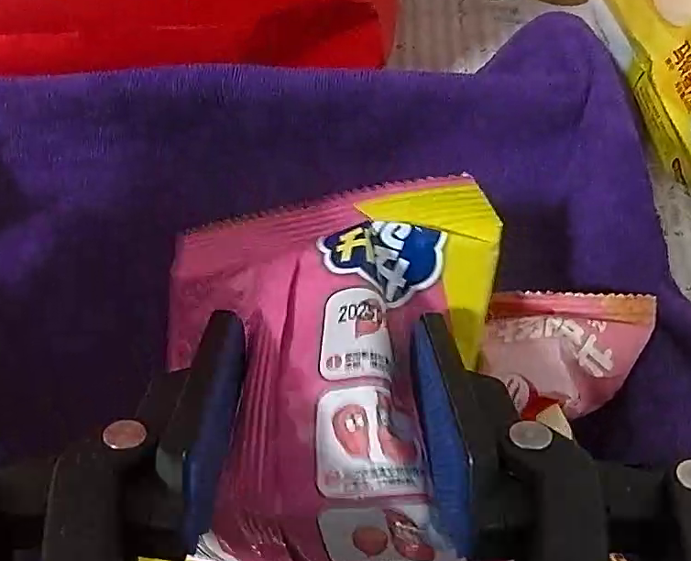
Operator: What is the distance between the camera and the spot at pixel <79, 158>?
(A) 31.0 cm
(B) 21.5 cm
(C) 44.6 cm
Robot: (B)
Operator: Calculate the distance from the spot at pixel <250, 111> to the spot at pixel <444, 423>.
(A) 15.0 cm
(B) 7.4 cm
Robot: (A)
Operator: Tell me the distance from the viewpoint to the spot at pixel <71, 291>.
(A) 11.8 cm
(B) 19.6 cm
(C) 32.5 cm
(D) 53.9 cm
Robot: (B)
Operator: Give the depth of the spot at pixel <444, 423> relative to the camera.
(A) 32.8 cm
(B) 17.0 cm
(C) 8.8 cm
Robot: (C)
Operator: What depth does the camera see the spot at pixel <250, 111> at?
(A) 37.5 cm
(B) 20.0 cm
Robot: (B)
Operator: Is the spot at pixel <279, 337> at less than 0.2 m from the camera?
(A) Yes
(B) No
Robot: (A)
